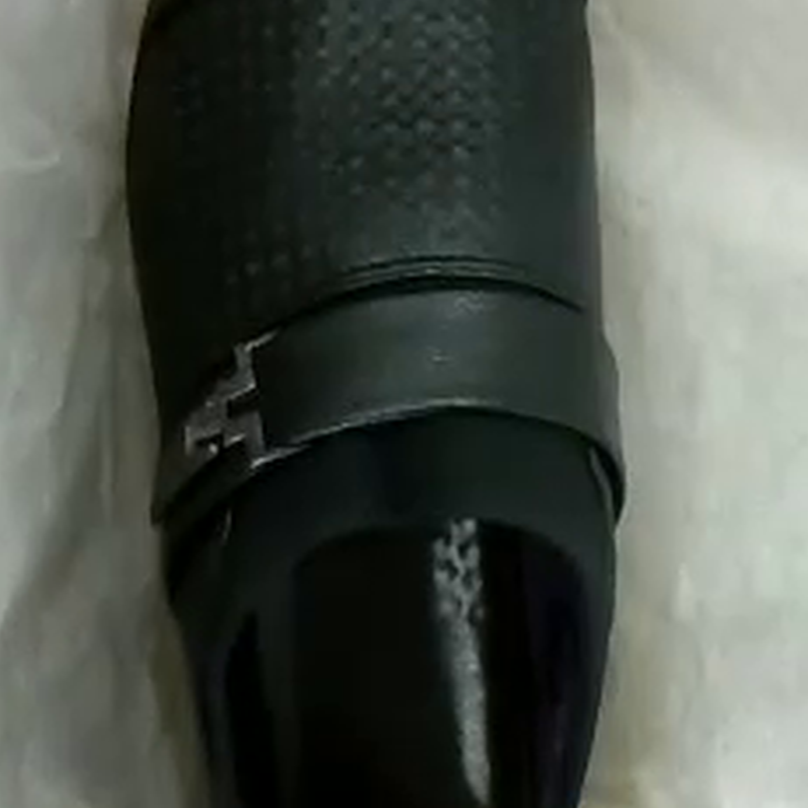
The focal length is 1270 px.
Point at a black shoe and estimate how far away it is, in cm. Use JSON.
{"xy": [365, 82], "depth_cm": 19.6}
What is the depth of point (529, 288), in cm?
19.7
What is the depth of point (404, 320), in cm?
19.1
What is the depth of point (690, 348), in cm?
21.9
